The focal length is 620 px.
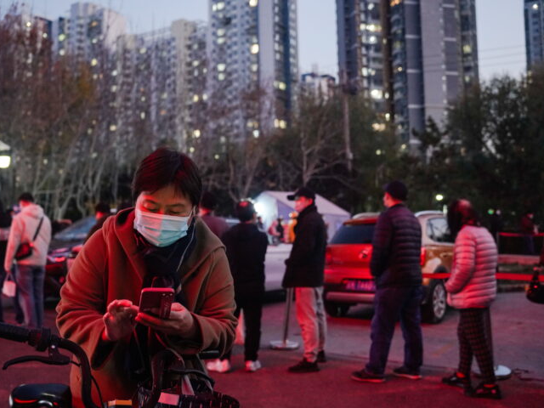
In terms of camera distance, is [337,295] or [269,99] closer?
[337,295]

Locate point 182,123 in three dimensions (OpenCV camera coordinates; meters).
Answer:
(-5.36, -4.80, 36.93)

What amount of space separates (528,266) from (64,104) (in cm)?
1894

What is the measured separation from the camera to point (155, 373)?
1883 mm

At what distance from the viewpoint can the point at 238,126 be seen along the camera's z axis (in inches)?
1507

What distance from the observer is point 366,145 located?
144ft

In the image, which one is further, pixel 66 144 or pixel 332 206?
pixel 66 144

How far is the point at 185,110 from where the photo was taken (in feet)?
122

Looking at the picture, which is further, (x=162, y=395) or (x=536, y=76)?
(x=536, y=76)

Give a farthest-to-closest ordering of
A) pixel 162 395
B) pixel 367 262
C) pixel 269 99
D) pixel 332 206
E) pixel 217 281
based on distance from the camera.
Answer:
pixel 269 99 > pixel 332 206 > pixel 367 262 > pixel 217 281 > pixel 162 395

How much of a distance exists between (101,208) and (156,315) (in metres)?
7.41

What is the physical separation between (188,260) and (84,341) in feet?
1.48

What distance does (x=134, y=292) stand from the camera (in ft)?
7.25

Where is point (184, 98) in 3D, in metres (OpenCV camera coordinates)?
(-5.23, -6.29, 36.72)

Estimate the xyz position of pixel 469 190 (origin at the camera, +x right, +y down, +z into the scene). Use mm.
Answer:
(7868, -525, 24844)

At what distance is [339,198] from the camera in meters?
38.9

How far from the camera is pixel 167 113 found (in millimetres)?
34923

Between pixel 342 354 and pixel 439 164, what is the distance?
20435 mm

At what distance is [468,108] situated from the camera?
26966 mm

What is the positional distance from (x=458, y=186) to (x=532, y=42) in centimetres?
1755

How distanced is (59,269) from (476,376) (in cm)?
806

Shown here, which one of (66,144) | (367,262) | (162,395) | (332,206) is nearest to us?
(162,395)

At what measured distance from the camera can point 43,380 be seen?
6.50 metres
